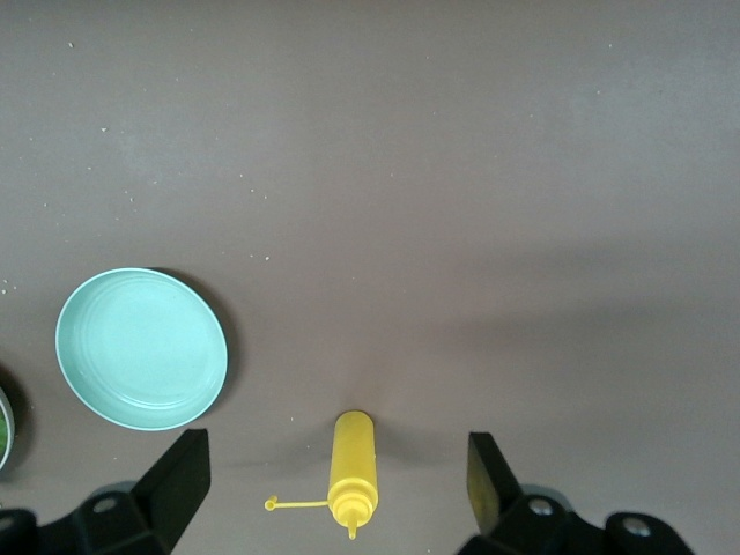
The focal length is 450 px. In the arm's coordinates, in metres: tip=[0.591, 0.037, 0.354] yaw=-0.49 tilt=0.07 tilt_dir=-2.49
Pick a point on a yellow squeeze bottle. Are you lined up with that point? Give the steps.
Yellow squeeze bottle: pixel (353, 476)
Where the gripper would land: (369, 276)
Error right in the image ≈ -0.014 m
Error up in the image ≈ -0.171 m
Image right, in the arm's axes = (cos(yaw), sin(yaw)) = (cos(-0.49), sin(-0.49)) = (0.882, -0.471)
Image up, in the arm's axes = (-sin(yaw), cos(yaw)) = (0.471, 0.882)
Move = error right * image right + error up * image up = -0.014 * (0.882, -0.471) + (-0.171) * (0.471, 0.882) = (-0.093, -0.144) m
New position = tip + move = (0.591, 0.037) + (-0.093, -0.144) = (0.498, -0.107) m
Distance to move = sqrt((-0.093)^2 + (-0.144)^2) = 0.171 m
Lined up (within 0.02 m)? 0.171 >= 0.02, so no
